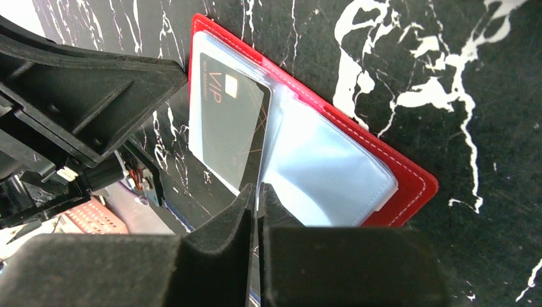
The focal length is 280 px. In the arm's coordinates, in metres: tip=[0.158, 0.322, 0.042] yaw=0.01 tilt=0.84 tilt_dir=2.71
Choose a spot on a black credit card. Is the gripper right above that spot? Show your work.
Black credit card: at (236, 97)
Going straight down, the gripper lands at: (278, 176)
Error right in the image: about -0.028 m
Error up in the image: about 0.040 m
Image right, in the arm's axes = (cos(yaw), sin(yaw)) = (cos(0.01), sin(0.01)) = (1.000, 0.010)
Image up, in the arm's axes = (-sin(yaw), cos(yaw)) = (-0.010, 1.000)
Move = error right * image right + error up * image up = -0.028 * (1.000, 0.010) + 0.040 * (-0.010, 1.000) = (-0.028, 0.040) m
Goal = tip + move = (0.158, 0.322) + (-0.028, 0.040) = (0.130, 0.362) m
Length of the move = sqrt((-0.028)^2 + 0.040^2) = 0.049 m
Lined up (within 0.02 m)? 0.049 >= 0.02, so no
